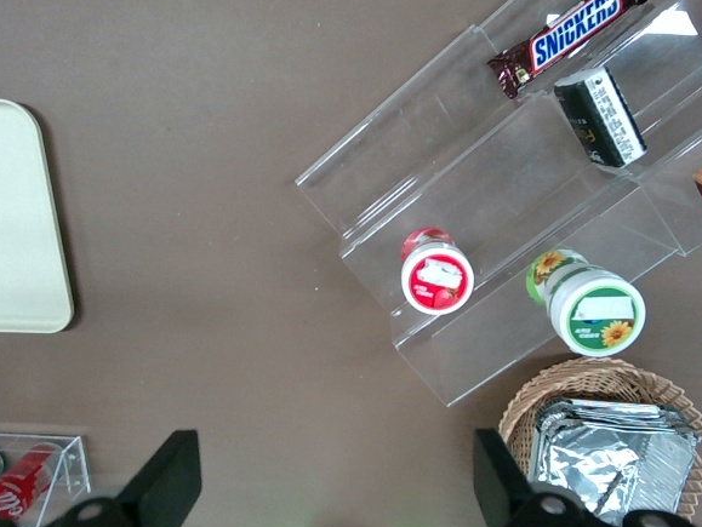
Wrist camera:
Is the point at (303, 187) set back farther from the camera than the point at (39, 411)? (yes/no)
no
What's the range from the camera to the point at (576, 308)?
approximately 286 mm
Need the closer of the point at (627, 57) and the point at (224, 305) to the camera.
the point at (627, 57)
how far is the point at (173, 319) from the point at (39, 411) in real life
approximately 237 mm
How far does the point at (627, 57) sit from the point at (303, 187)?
approximately 350 mm
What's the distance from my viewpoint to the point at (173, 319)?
approximately 566 mm
